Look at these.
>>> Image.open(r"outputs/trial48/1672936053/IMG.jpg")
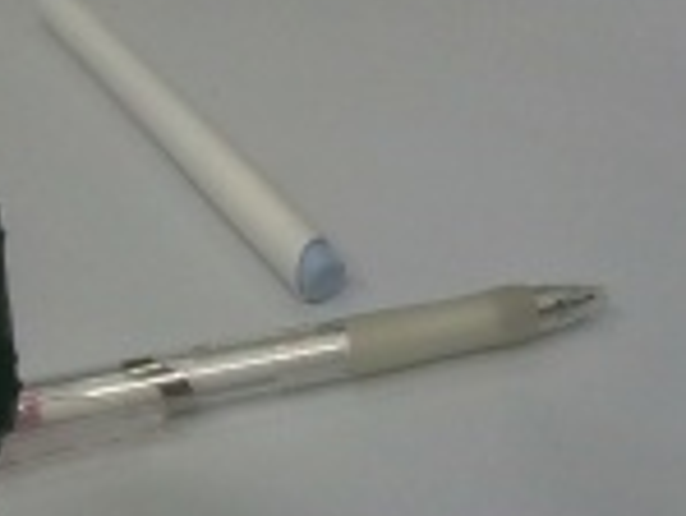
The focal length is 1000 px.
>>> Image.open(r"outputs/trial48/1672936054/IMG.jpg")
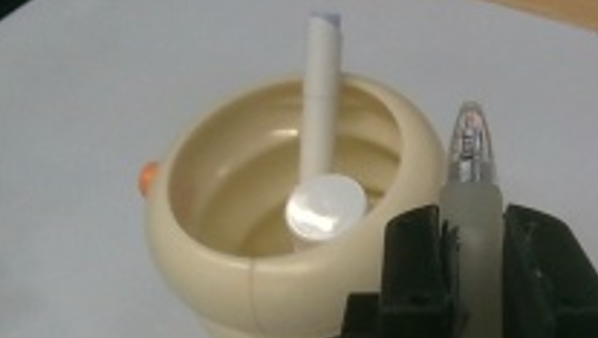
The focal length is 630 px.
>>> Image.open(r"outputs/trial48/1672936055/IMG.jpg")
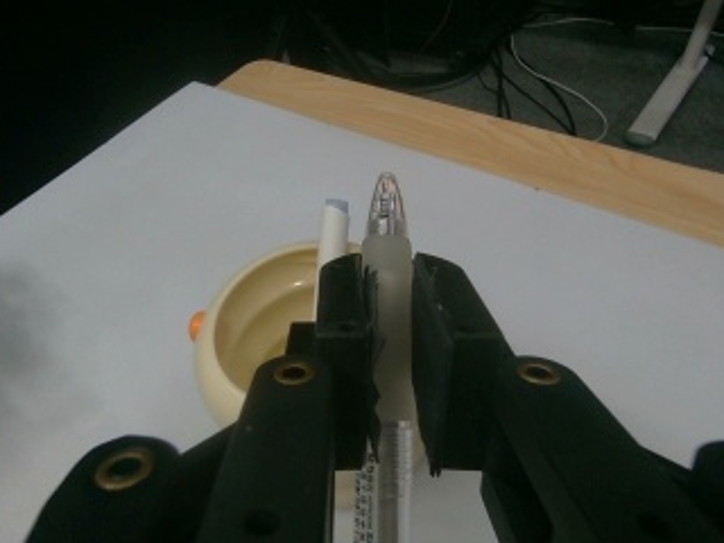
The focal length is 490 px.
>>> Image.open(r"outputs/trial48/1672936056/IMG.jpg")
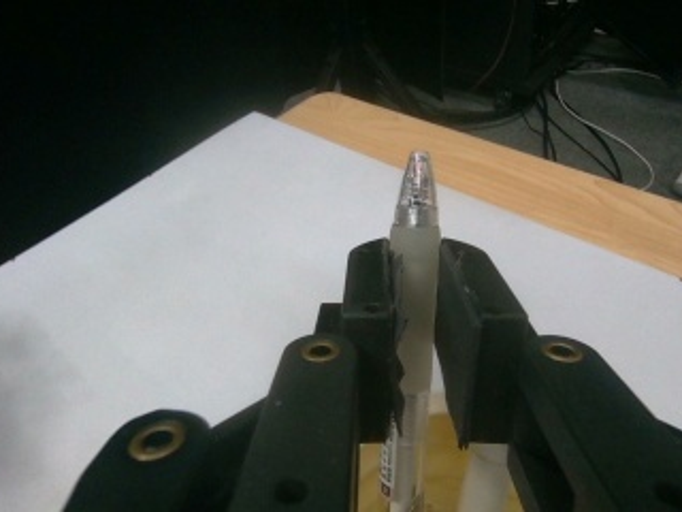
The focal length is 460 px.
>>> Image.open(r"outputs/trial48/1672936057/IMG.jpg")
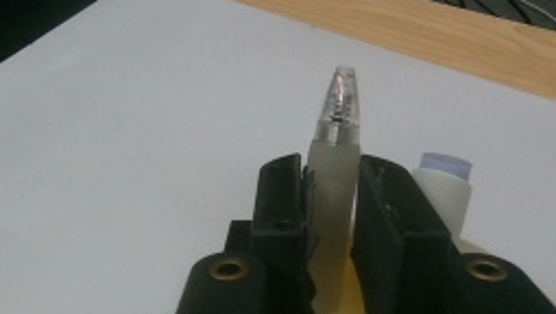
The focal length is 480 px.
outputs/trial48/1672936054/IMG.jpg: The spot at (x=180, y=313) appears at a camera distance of 30.0 centimetres.
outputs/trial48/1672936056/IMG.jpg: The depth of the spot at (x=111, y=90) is 74.7 centimetres.
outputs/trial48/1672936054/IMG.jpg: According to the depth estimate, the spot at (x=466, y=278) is 9.0 centimetres from the camera.
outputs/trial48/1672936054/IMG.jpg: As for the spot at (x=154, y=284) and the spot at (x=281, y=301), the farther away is the spot at (x=154, y=284).
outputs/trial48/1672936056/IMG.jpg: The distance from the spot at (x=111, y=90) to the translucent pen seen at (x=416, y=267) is 79.8 centimetres.
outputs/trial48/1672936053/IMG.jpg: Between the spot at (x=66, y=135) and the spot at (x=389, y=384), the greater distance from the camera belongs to the spot at (x=66, y=135).
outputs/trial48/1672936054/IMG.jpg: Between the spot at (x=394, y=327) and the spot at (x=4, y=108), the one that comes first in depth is the spot at (x=394, y=327).
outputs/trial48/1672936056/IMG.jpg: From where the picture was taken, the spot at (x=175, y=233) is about 36.4 centimetres away.
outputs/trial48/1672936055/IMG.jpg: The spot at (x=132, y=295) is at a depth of 35.4 centimetres.
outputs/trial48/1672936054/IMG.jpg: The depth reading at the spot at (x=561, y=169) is 29.4 centimetres.
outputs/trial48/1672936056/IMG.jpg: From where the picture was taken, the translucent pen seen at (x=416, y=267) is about 9.4 centimetres away.
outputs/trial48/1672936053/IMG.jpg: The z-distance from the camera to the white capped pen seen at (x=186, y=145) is 24.2 centimetres.
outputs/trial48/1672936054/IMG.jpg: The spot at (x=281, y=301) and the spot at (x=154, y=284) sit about 15.1 centimetres from each other.
